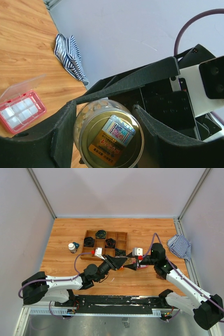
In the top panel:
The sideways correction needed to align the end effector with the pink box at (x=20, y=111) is 19 cm left.
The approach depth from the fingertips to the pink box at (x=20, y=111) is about 10 cm.
